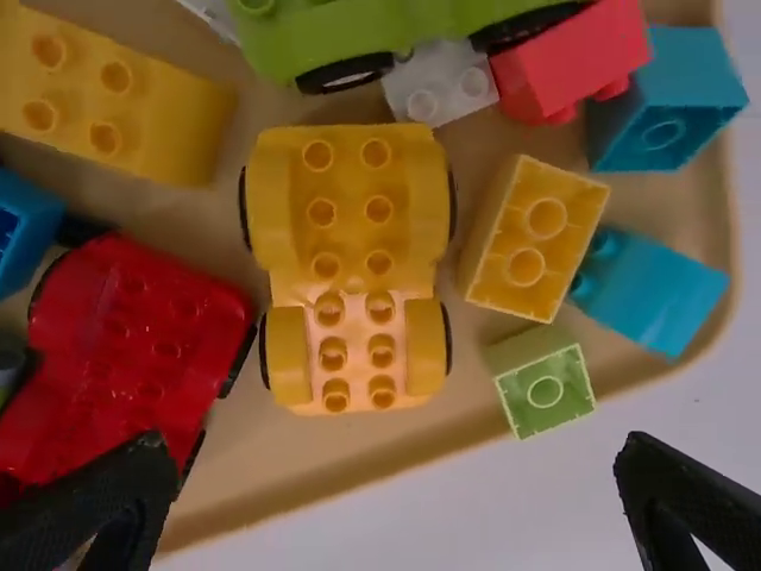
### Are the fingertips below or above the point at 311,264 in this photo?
The fingertips appear below the point at 311,264 in the photo.

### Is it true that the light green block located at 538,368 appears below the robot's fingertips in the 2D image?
Nope.

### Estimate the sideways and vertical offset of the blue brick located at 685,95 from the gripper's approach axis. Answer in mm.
To center the blue brick located at 685,95 on the tool axis, the gripper moves 81 mm to the right and 65 mm up.

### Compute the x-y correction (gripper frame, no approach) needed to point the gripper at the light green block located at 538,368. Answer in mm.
It's 52 mm to the right and 25 mm down in the gripper's frame.

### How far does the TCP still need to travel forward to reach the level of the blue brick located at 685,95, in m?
0.068 m from the fingertips.

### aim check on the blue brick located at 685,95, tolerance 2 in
nope

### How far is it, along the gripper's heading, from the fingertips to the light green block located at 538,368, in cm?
6.7 cm from the fingertips.

